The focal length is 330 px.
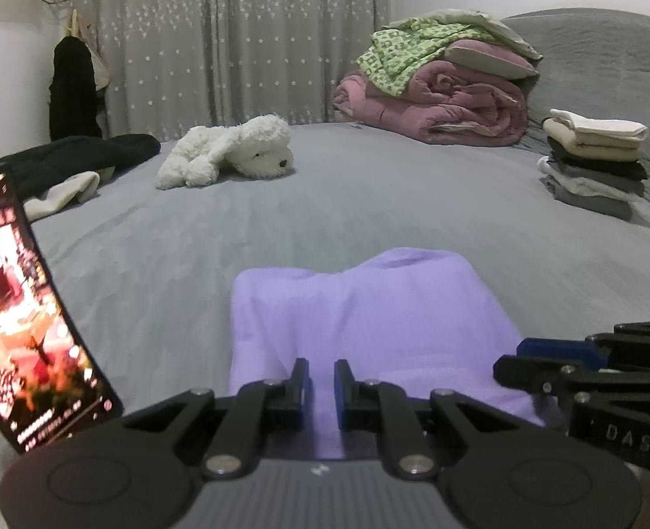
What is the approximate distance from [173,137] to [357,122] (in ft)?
4.699

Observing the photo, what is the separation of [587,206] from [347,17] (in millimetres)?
2384

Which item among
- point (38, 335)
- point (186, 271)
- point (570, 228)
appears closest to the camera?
point (38, 335)

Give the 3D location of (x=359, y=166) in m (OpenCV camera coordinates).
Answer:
(0.071, -0.202, 0.660)

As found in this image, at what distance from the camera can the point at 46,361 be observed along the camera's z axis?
12.4 cm

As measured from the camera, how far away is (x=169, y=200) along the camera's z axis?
19.66 inches

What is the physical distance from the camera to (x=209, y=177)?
0.547 metres

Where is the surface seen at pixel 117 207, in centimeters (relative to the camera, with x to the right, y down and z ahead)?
(-36.4, -10.7, 49.6)

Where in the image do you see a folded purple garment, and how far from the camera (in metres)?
(366,304), 0.210 metres

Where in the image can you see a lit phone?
(26, 314)

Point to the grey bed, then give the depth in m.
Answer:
(366, 207), 0.436 m

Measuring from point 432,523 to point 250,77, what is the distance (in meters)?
2.550

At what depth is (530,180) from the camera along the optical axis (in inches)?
25.23

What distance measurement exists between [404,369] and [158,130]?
99.48 inches

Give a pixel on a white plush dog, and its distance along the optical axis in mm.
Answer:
(234, 151), 560 mm

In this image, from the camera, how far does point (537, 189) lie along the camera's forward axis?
0.582 m

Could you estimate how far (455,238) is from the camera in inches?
13.80

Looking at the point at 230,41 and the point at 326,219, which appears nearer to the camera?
the point at 326,219

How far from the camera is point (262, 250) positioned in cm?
32.3

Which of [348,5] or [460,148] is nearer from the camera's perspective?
[460,148]

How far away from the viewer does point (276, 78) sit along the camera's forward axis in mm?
2162
